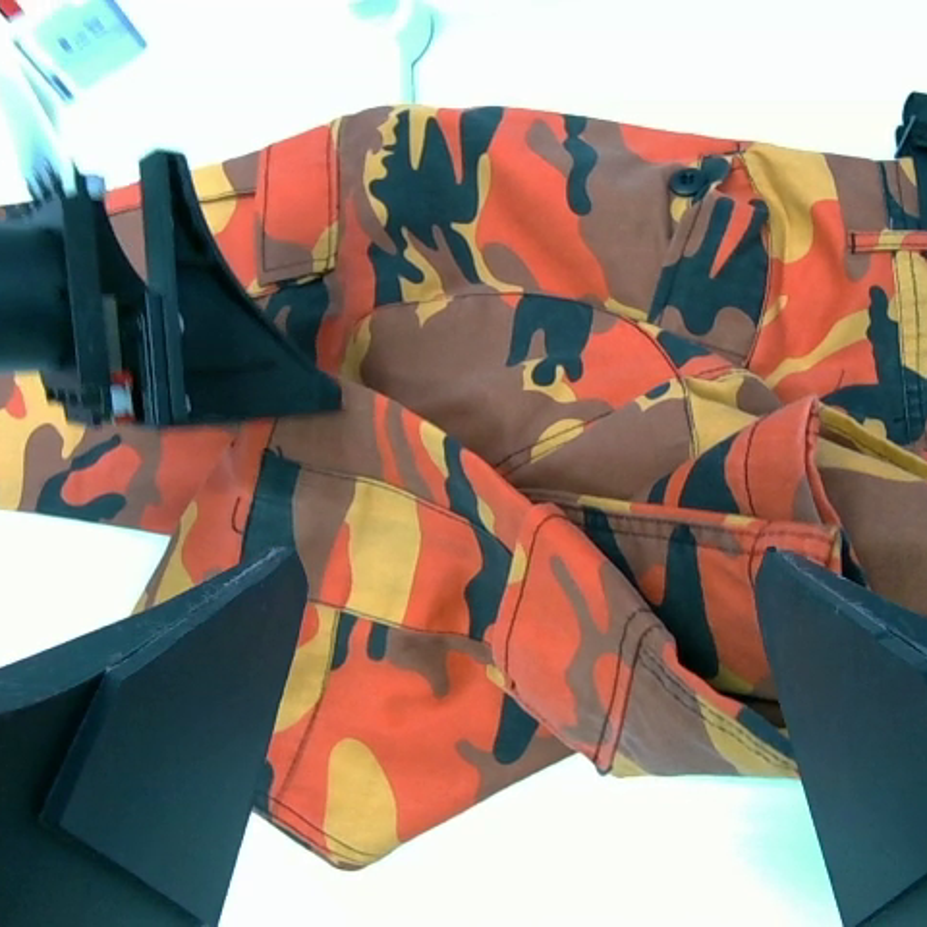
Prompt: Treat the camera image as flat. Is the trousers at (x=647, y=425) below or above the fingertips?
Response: In the camera image, the trousers at (x=647, y=425) is above the fingertips.

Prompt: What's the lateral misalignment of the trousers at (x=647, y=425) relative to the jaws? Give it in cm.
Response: About 5.0 cm right.

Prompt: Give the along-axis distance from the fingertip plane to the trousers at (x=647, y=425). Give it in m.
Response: Something like 0.133 m.

